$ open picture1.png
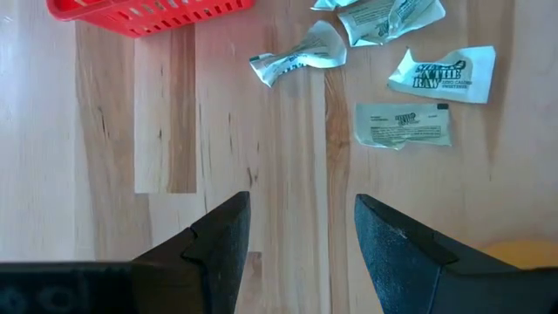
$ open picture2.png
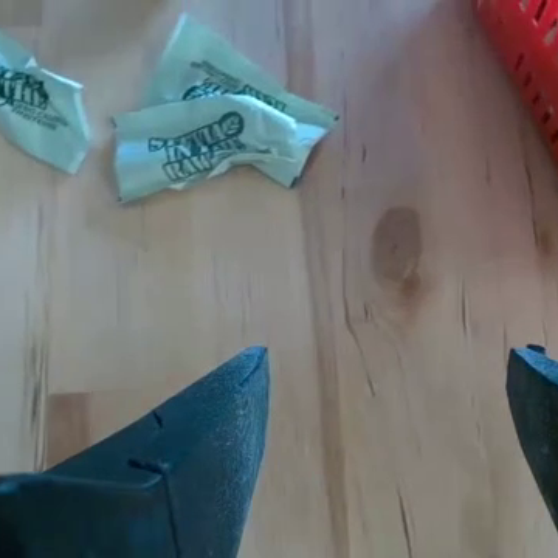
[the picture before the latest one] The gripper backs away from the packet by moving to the left.
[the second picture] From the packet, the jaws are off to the right as seen in the photo.
